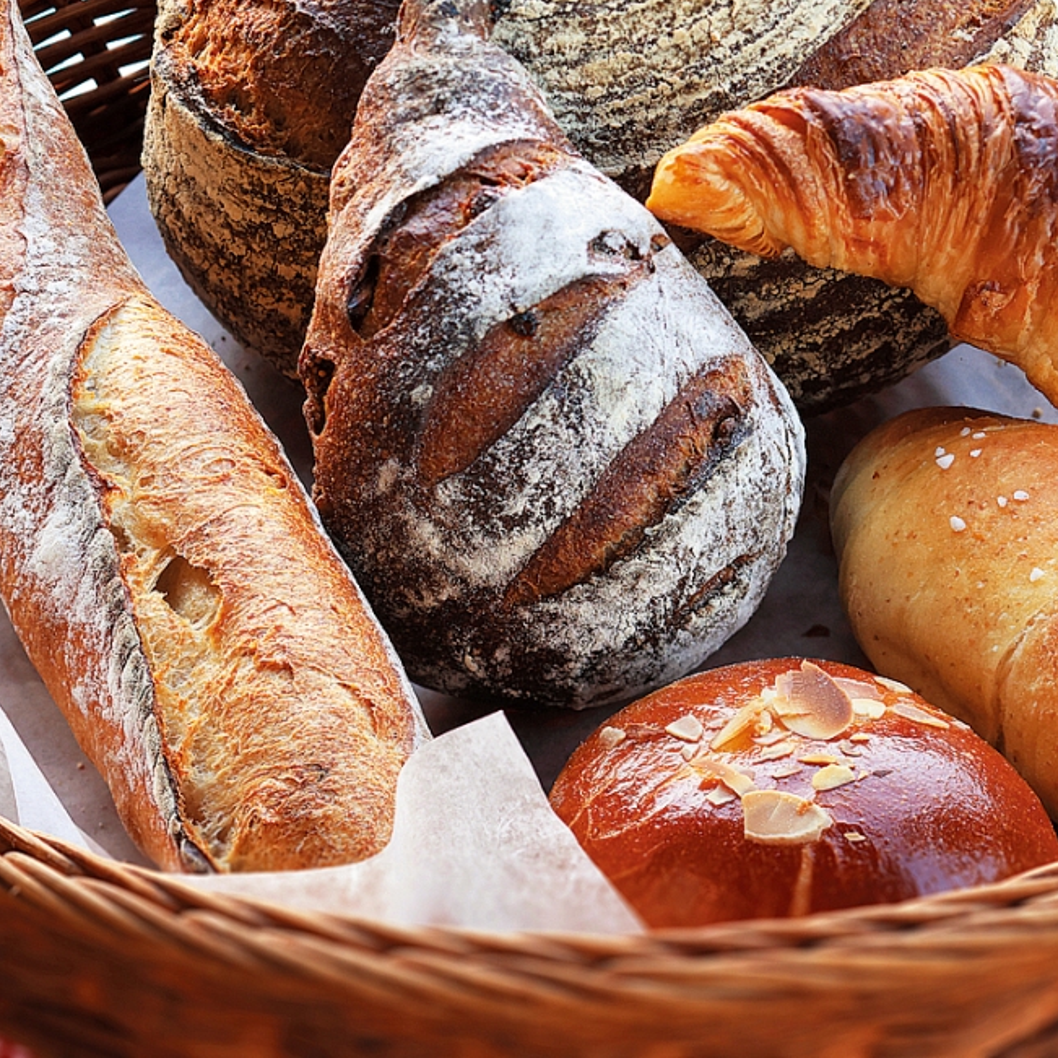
How long is it, the glazed brioche bun at (x=795, y=797) (metres)?
0.092
